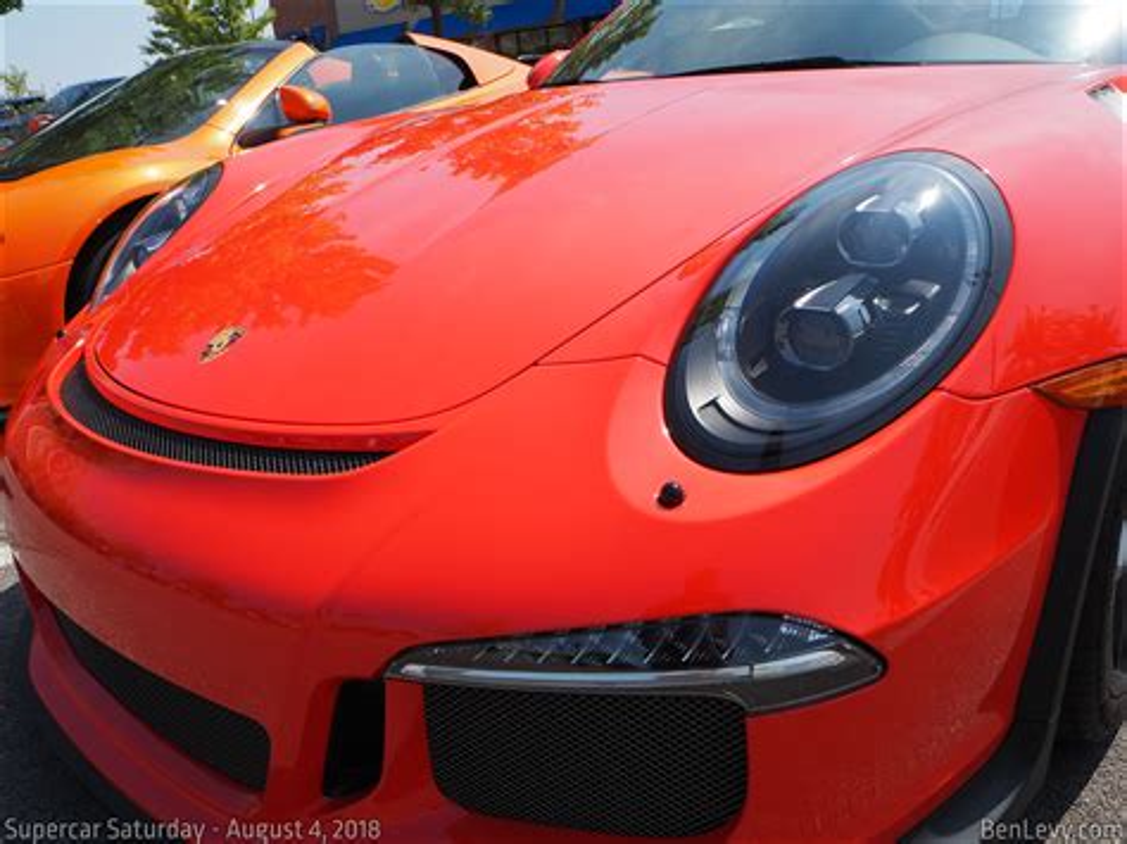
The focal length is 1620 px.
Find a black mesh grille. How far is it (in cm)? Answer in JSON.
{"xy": [193, 445], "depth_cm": 175.9}
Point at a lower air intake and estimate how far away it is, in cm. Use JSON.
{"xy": [177, 712], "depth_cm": 175.9}
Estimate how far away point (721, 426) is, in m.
1.58
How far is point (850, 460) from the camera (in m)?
1.51
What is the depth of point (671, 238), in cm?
182.2
